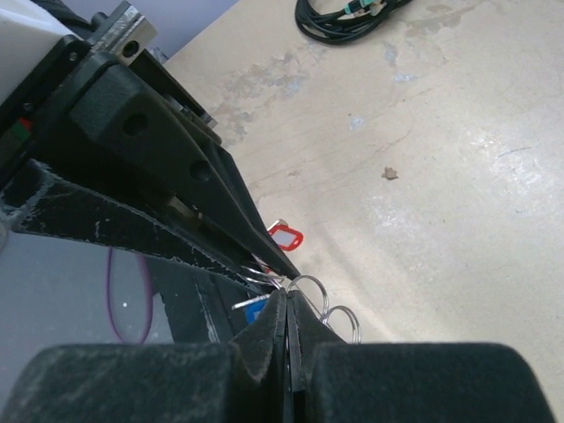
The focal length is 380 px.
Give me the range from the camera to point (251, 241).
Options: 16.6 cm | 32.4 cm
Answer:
16.6 cm
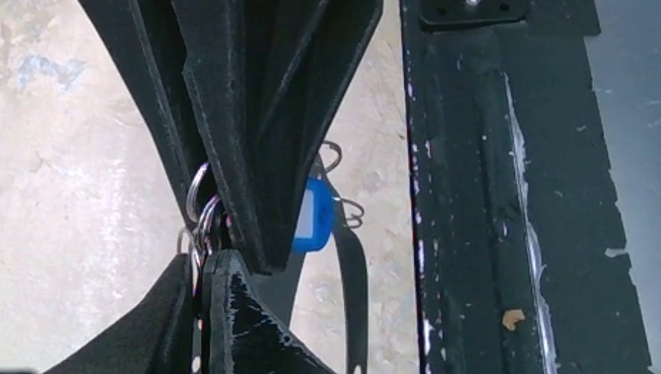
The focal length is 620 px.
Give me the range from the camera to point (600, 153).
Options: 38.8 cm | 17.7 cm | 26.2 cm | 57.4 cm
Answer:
38.8 cm
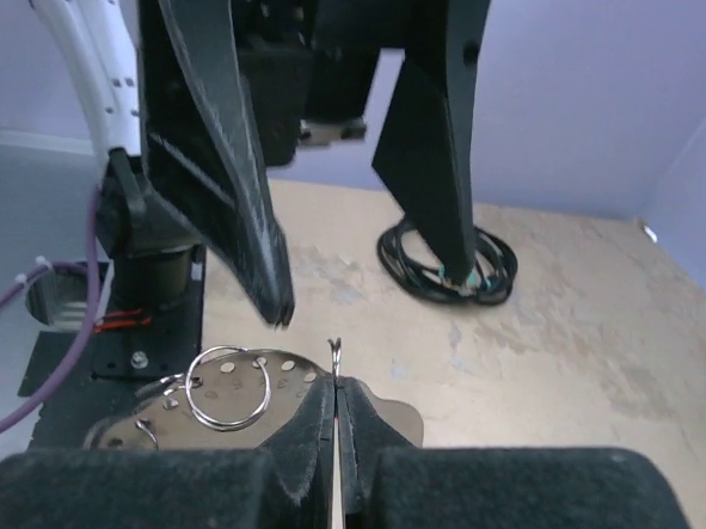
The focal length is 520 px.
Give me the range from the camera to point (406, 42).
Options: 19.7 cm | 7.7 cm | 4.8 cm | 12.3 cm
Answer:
19.7 cm
